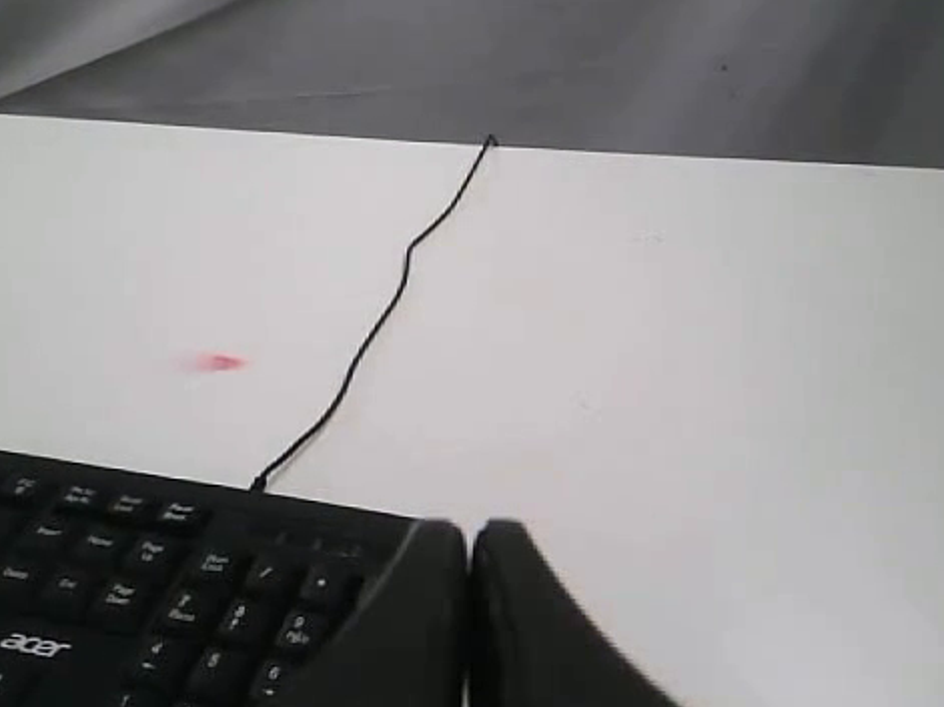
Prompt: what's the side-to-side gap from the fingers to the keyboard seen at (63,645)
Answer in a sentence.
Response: To be in line with the keyboard seen at (63,645), the fingertips should slide 11.6 cm to the left.

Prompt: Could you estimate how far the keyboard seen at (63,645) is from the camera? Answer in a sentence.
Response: The keyboard seen at (63,645) is at a depth of 29.4 cm.

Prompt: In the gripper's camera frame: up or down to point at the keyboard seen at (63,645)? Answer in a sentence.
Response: As shown by the wrist cam, the gripper reaches the keyboard seen at (63,645) in aim by moving down.

